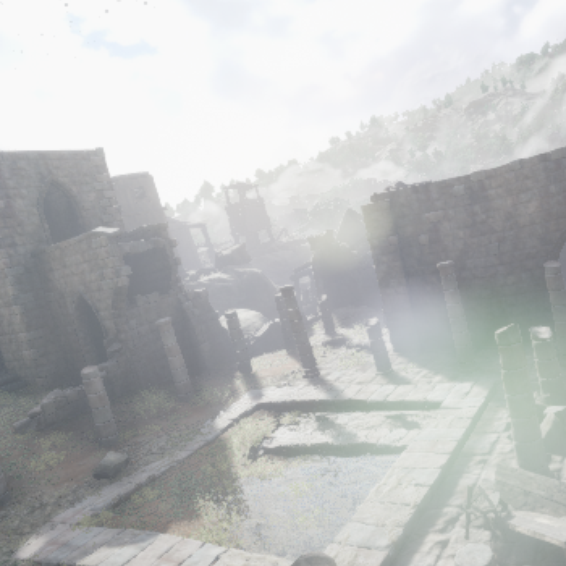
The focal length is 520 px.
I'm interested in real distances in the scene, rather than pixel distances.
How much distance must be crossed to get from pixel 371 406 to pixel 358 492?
443 centimetres

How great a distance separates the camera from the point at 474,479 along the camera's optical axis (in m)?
10.8

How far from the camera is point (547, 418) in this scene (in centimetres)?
1130

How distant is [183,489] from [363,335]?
561 inches

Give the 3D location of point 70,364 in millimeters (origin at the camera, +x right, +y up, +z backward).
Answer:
(-9342, -3725, -25638)

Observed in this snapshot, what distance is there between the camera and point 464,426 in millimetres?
12688

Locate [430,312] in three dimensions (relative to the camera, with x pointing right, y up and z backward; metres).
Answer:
(6.30, -1.28, -20.99)

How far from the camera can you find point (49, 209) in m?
32.1

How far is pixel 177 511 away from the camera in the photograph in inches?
544

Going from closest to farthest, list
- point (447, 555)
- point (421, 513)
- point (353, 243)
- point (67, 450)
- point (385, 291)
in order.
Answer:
point (447, 555) < point (421, 513) < point (67, 450) < point (385, 291) < point (353, 243)

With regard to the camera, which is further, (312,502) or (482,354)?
(482,354)

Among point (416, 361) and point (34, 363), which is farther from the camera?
point (34, 363)

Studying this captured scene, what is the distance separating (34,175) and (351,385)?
58.3 ft

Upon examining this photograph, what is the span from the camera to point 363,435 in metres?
15.5

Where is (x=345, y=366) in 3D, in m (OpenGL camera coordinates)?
(2.82, -3.60, -22.15)

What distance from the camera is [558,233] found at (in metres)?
17.3

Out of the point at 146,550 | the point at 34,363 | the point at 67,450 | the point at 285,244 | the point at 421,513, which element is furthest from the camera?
the point at 285,244

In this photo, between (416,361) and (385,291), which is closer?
(416,361)

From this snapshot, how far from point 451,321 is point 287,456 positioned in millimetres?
7063

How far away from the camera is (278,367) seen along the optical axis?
24.1 meters

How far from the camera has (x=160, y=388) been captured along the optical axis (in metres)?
22.9

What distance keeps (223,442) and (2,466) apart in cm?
666

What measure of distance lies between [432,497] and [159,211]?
3670 cm
